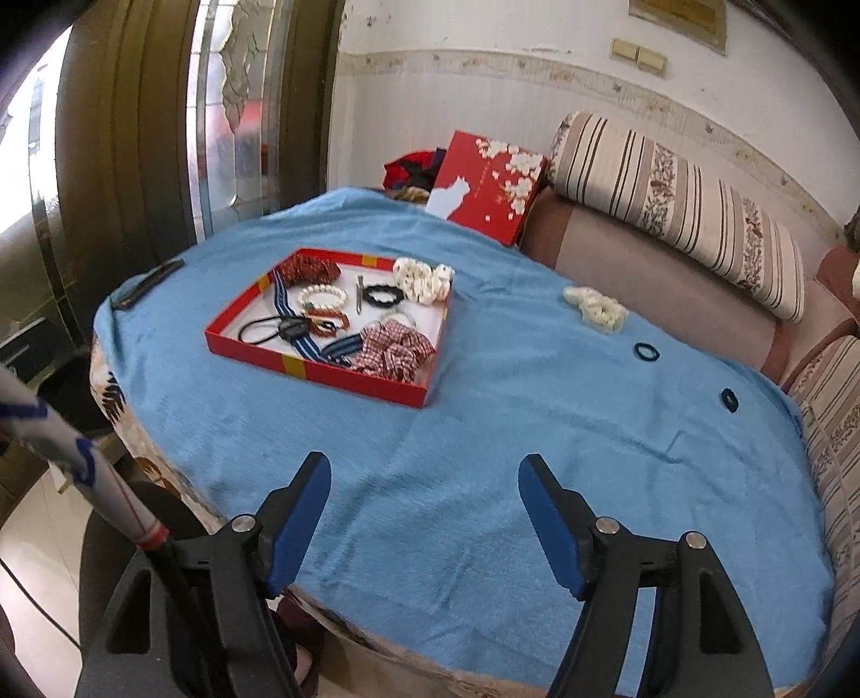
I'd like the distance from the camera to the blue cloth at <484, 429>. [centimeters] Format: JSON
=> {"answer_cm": 31.7}
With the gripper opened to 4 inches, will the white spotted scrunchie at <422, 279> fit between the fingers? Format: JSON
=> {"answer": true}
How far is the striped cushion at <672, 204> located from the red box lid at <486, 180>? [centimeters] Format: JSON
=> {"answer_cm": 42.8}
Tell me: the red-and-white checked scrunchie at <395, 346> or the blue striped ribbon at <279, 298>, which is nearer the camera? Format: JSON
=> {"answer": "red-and-white checked scrunchie"}
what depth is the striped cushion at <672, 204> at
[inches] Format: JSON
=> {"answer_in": 19.4}
